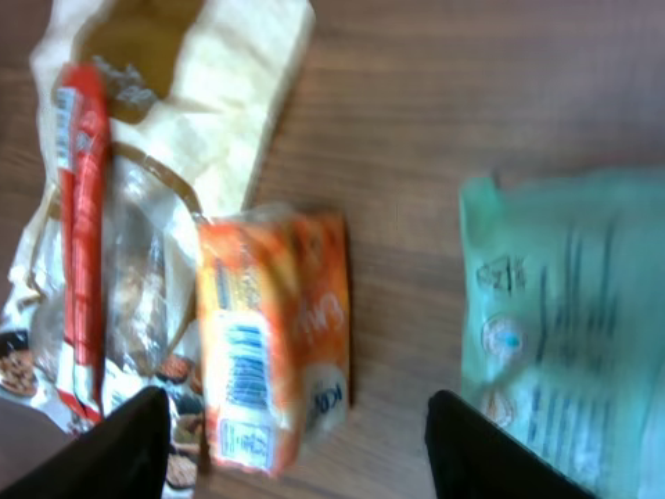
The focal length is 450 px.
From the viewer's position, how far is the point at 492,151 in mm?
133

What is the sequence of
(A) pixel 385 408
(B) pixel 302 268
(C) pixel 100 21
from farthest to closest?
(C) pixel 100 21 > (A) pixel 385 408 > (B) pixel 302 268

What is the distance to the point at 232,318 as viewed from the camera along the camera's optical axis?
0.125 meters

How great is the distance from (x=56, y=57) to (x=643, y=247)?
23.8cm

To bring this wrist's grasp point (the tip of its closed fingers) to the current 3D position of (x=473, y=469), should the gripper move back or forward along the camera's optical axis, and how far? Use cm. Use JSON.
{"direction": "back", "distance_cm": 2.3}

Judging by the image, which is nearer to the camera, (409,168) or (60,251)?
(409,168)

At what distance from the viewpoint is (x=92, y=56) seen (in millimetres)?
188

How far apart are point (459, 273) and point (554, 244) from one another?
0.036 metres

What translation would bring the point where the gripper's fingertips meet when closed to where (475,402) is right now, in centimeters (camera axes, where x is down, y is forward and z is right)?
(0.8, 3.2, 4.6)

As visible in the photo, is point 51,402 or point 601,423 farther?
point 51,402

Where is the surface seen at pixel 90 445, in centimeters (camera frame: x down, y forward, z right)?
(2.9, 6.5, -3.6)

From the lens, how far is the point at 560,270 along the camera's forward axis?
4.30 inches

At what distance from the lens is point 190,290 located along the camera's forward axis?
188 mm

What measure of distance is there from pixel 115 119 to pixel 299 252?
0.096 m

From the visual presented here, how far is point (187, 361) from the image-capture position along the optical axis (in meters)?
0.188

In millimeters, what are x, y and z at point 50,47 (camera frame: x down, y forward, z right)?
(-98, 207, -137)

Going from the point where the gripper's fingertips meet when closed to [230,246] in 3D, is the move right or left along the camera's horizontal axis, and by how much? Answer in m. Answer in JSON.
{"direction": "left", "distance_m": 0.022}

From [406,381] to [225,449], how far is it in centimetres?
6.3

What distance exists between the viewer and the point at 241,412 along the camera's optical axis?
0.417 feet

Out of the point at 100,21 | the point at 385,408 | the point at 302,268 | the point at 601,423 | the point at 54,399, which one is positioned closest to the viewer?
the point at 601,423

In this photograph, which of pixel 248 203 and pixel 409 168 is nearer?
pixel 409 168

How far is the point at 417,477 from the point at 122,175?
6.10 inches

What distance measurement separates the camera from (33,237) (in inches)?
9.17

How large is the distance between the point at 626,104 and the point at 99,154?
174 mm

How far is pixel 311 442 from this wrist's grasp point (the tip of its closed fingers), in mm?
52

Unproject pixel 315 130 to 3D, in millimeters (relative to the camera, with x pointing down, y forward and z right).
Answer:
(-42, 161, -6)

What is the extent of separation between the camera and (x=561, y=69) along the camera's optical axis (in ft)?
0.402
